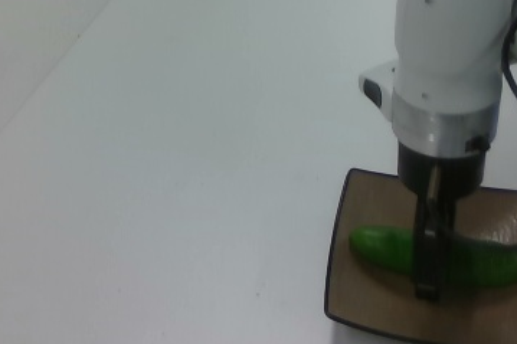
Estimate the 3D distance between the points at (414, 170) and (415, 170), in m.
0.002
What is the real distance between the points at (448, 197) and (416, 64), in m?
0.142
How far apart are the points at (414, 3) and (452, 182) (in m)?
0.176
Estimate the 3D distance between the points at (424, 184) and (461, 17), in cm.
17.6
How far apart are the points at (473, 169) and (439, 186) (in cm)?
3.1
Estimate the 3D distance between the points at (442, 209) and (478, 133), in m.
0.089
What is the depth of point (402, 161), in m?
0.771
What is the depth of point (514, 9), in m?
0.691
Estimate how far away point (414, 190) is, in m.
0.771
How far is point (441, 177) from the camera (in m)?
0.748
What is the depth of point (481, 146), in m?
0.715
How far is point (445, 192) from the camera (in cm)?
75.6
